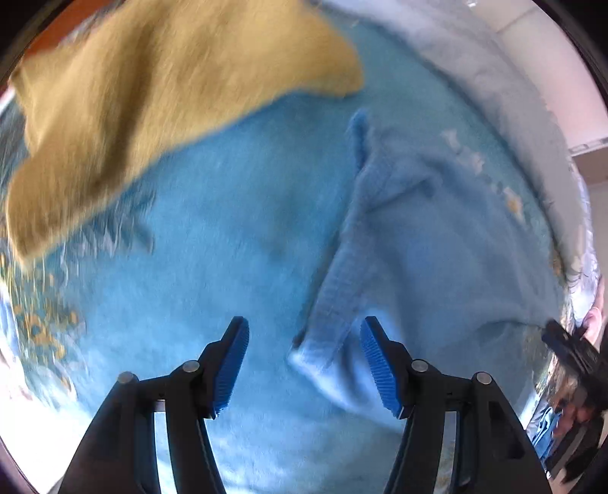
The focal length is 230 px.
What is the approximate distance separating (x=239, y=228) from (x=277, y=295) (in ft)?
0.186

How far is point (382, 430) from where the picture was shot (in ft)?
0.613

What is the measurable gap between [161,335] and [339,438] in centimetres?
18.4

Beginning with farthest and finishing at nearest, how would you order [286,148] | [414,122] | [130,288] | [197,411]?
[414,122]
[286,148]
[130,288]
[197,411]

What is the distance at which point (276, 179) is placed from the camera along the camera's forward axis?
175mm

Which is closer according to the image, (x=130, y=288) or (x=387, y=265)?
(x=130, y=288)

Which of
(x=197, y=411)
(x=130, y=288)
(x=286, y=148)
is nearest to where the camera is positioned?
(x=197, y=411)

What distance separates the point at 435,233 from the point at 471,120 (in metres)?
0.231

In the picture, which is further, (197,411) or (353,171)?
(353,171)

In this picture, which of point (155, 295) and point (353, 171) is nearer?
point (155, 295)

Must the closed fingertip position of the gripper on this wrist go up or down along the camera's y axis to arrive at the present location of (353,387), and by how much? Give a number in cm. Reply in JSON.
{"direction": "down", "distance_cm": 6.9}

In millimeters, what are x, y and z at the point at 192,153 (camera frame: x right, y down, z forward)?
(-89, -85, 155)

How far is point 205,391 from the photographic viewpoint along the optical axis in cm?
6.5

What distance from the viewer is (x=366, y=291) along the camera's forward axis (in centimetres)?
18.1

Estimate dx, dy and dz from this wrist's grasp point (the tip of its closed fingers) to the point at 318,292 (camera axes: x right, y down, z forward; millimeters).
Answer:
(10, -11, 45)

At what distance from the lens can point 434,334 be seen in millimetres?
197

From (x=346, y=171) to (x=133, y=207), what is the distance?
17.9 centimetres

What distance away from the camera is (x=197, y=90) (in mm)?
121

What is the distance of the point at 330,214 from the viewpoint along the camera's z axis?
18.6 cm

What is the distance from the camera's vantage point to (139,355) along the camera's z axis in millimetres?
138

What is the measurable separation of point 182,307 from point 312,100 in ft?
0.703

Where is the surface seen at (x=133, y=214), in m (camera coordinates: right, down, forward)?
(-0.131, -0.035, 0.140)

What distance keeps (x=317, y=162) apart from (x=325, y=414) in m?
0.219

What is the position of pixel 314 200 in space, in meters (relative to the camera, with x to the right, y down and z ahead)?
(0.008, -0.048, 0.183)

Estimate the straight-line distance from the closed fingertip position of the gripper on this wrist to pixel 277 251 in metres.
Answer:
0.062

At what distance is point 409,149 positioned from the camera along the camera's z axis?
8.45 inches

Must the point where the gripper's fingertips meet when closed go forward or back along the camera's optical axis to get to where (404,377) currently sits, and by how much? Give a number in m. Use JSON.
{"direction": "back", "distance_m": 0.060}
